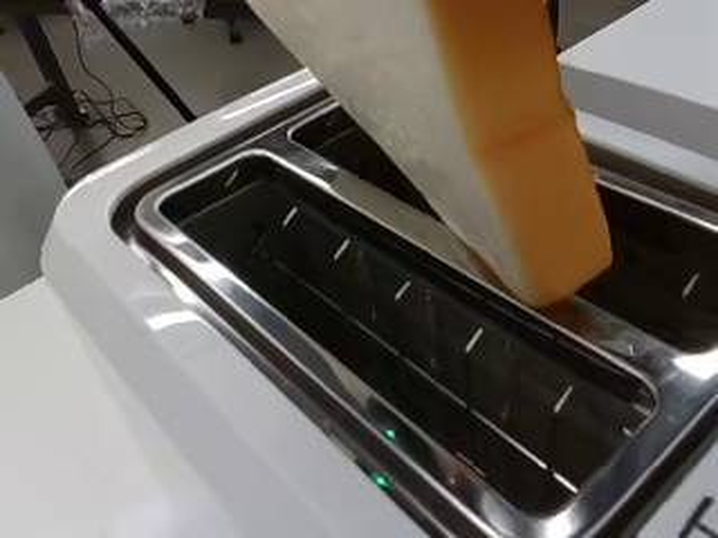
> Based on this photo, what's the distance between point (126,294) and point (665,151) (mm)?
Estimated: 143 millimetres.
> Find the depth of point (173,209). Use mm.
About 198 millimetres from the camera.
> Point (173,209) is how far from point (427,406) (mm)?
I'd say 92 millimetres.
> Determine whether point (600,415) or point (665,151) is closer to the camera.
I'd say point (600,415).
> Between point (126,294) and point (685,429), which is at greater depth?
That's point (126,294).
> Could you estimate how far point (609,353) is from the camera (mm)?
It's about 138 millimetres away.
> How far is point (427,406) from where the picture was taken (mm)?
Looks like 191 millimetres.
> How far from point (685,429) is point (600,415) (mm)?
I get 22 millimetres.
